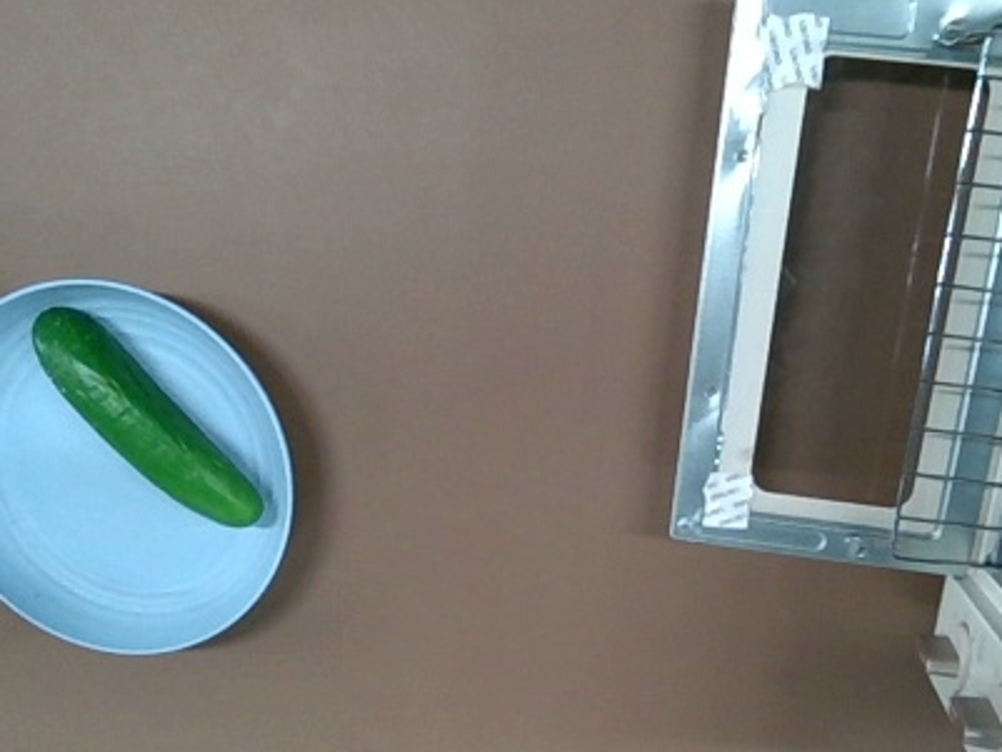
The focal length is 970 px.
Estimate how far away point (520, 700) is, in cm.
61.5
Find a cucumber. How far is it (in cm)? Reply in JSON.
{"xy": [103, 380], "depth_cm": 53.5}
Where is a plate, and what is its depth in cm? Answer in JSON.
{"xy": [63, 530], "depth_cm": 59.8}
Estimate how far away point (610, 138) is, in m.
0.525
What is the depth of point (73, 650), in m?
0.629
